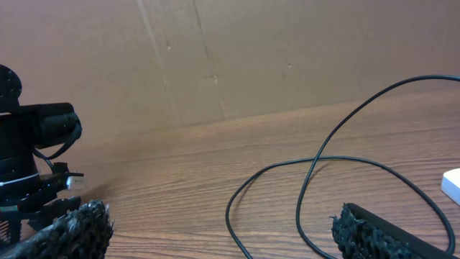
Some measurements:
In which lateral direction, left or right, does the white adapter at pixel (451, 176) sit relative to the gripper? Answer in a sentence. Answer: From the hand's current position, the white adapter at pixel (451, 176) is to the right.
What forward advance puts the fingertips level with the white adapter at pixel (451, 176)? Answer in cm. No need to be exact. Answer in a sentence. Answer: Along where the gripper points, the separation between its tips and the white adapter at pixel (451, 176) is 16 centimeters.
